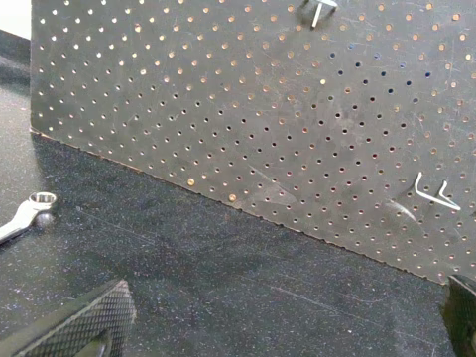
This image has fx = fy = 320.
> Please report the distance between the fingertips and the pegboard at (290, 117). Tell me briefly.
About 261mm from the pegboard at (290, 117).
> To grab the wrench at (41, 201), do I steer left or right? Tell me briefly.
From what I can see, left.
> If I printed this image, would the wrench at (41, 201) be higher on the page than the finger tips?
Yes.
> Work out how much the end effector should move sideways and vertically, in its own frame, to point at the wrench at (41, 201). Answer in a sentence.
Go 229mm to the left and 74mm down.
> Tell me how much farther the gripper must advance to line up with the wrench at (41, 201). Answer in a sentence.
I'd say 166mm.
